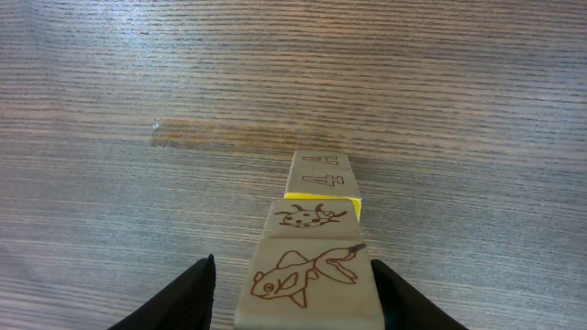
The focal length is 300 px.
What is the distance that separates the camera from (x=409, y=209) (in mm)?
178

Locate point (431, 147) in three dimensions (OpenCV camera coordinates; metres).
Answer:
(0.078, -0.009, 0.164)

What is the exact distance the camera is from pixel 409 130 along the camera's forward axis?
0.162 m

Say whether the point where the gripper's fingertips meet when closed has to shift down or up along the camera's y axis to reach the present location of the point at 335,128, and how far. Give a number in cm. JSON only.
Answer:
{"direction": "up", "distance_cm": 5.4}

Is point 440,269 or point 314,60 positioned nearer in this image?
point 314,60

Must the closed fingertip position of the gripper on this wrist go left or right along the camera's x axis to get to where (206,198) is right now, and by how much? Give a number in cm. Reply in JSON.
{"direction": "left", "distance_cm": 5.3}

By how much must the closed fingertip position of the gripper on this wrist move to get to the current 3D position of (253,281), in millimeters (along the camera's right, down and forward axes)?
(-8, -7, -25)

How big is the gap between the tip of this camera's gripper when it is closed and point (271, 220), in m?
0.018

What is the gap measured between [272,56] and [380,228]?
0.119 metres

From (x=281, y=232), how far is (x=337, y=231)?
0.017 meters

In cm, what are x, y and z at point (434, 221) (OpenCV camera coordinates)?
(8.7, 3.5, 17.9)

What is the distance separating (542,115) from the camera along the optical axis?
153mm

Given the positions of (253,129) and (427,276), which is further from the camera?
(427,276)

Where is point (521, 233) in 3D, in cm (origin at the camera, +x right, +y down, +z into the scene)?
(13.8, 4.1, 17.6)

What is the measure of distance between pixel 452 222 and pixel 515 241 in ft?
0.134

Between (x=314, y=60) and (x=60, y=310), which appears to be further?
(x=60, y=310)

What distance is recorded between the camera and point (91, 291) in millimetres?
223

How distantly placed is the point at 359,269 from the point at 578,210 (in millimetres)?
176

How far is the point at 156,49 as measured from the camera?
0.159 meters

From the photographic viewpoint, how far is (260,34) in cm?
15.2

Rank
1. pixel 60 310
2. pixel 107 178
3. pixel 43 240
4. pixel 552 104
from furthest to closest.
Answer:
pixel 60 310 → pixel 43 240 → pixel 107 178 → pixel 552 104

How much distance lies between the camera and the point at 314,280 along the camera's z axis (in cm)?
6.9

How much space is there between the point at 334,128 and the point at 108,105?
5.17 inches

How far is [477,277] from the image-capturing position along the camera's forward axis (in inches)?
7.45

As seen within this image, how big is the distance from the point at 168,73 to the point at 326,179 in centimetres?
10.6

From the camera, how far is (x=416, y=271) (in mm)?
192

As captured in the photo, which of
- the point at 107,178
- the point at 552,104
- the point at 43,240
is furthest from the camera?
the point at 43,240
